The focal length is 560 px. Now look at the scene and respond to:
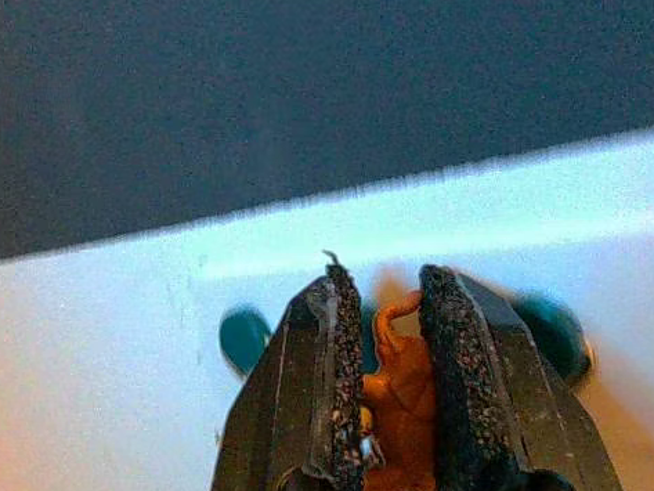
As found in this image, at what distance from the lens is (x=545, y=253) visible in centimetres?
10.9

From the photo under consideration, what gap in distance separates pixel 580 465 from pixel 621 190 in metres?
0.055

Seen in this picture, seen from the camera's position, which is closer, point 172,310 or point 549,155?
point 549,155

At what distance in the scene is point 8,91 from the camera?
230 mm

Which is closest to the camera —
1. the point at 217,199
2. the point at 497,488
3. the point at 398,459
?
the point at 497,488

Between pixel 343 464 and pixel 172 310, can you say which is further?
pixel 172 310

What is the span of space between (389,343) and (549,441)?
1.44 inches

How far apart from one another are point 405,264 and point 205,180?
0.234 feet

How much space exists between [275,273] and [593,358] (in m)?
0.081

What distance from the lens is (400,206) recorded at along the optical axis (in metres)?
0.130

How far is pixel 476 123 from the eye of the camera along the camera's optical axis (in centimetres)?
11.6

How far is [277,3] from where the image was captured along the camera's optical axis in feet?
0.471

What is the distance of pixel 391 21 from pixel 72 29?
0.425ft

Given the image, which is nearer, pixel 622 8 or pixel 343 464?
pixel 343 464

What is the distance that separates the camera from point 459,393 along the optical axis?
3.06 inches

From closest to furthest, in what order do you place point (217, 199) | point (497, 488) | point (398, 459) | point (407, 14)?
point (497, 488) < point (398, 459) < point (407, 14) < point (217, 199)

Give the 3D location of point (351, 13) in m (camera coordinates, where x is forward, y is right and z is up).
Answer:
(0.131, 0.006, 0.055)

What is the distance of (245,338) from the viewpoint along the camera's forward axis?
16.1 cm

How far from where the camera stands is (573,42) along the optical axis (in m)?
0.104

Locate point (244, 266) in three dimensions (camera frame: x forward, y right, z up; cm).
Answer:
(16.0, -2.4, -0.6)

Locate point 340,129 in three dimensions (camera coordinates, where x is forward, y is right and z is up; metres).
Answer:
(0.137, 0.003, 0.029)

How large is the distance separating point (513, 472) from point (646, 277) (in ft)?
0.171

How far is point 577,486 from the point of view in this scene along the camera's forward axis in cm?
6.4
